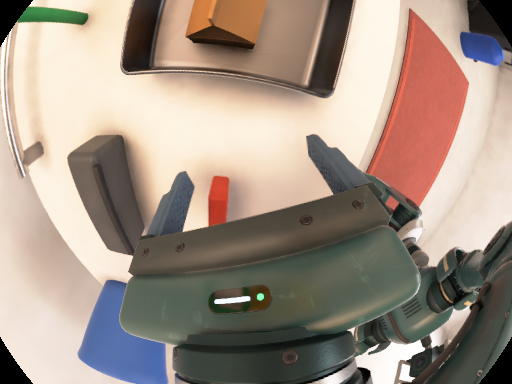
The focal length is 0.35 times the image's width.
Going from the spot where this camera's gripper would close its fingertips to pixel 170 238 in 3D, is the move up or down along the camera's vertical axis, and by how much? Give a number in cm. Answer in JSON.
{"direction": "down", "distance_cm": 4.7}

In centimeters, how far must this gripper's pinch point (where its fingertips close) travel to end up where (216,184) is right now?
3.5

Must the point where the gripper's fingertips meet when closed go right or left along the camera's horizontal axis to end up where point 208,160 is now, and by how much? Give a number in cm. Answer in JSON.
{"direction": "left", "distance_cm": 4.3}

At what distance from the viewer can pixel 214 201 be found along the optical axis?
14.8 cm

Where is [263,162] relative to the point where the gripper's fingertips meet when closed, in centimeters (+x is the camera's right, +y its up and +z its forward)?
(1.6, 0.6, 4.2)

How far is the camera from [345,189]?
0.086 m

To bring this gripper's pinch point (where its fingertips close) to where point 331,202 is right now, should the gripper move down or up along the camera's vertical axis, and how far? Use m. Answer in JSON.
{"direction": "down", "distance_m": 0.030}

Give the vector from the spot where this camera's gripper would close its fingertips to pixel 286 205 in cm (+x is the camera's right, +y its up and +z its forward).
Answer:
(4.9, -4.4, 8.2)

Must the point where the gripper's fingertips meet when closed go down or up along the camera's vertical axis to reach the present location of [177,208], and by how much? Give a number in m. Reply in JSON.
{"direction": "down", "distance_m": 0.038}

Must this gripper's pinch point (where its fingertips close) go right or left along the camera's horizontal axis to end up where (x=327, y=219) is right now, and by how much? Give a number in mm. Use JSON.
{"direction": "right", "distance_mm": 33}

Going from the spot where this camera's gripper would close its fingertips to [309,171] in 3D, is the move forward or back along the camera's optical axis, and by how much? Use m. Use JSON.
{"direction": "forward", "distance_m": 0.054}

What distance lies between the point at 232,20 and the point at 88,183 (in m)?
0.182

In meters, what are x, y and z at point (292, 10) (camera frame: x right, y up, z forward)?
(0.033, 0.163, 0.097)

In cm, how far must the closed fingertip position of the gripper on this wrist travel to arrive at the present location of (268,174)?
5.7

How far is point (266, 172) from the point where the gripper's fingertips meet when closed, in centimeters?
5.4

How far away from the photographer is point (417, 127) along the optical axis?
3.474 ft

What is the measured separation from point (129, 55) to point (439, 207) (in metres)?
3.772

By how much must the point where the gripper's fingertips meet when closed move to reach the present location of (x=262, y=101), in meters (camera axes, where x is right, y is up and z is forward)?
(0.014, 0.060, 0.003)

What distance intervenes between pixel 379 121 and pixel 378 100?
1.289 metres

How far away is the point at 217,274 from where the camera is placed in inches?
2.04
